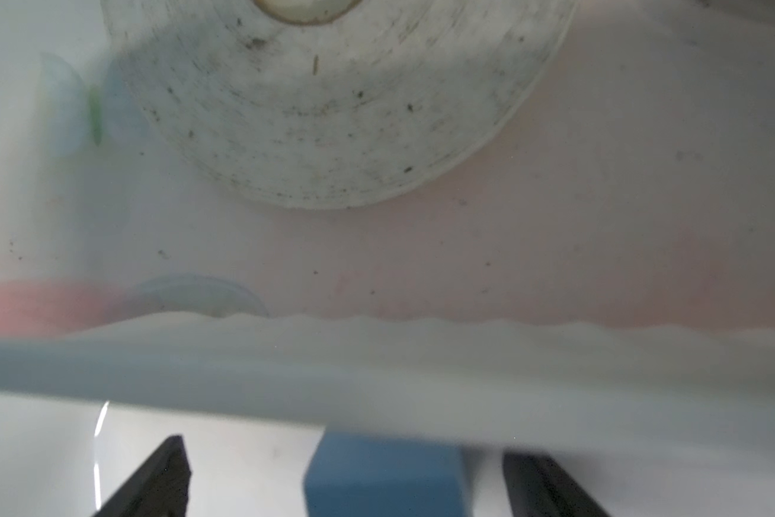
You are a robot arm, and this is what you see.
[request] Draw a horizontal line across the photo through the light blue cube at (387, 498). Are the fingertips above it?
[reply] Yes
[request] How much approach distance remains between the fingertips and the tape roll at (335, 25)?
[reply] Around 1.8 in
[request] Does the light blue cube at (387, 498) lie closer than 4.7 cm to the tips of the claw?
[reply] Yes
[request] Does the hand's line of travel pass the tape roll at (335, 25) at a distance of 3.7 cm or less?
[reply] No
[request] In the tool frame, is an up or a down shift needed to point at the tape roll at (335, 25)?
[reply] Up
